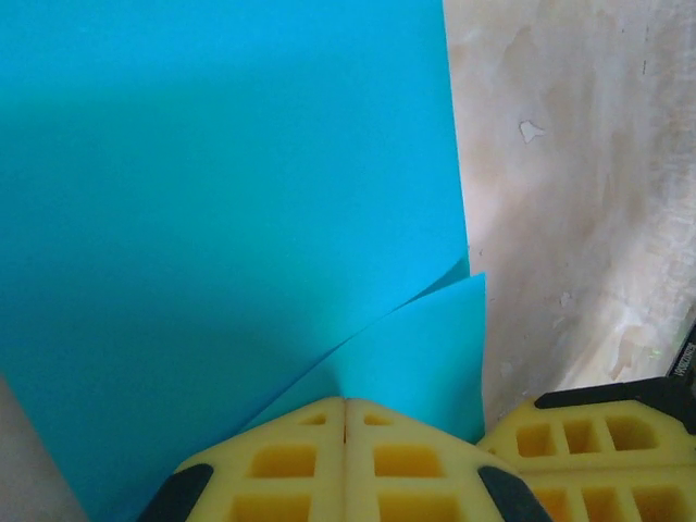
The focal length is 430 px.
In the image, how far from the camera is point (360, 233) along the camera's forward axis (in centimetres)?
9.3

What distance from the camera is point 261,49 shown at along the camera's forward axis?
7.3cm

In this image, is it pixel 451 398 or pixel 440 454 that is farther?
pixel 451 398

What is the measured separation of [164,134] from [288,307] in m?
0.04

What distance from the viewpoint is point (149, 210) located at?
0.06 meters

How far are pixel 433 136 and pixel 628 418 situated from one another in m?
0.09

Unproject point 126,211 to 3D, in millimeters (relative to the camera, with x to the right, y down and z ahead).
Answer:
(-31, -8, 62)

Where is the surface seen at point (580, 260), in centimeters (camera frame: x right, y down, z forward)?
(10.0, -0.2, 17.7)

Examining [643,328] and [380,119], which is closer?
[380,119]

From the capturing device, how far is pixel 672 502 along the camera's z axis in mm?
97

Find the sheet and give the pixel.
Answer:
[218,196]

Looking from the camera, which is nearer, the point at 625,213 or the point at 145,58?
the point at 145,58

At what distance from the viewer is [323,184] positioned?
8.5 centimetres

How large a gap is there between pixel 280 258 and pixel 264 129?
23mm

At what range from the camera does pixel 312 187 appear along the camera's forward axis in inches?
3.30

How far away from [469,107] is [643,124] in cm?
15.0

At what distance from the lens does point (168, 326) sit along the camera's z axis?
2.68 inches

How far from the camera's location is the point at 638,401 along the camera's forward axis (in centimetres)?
11.5
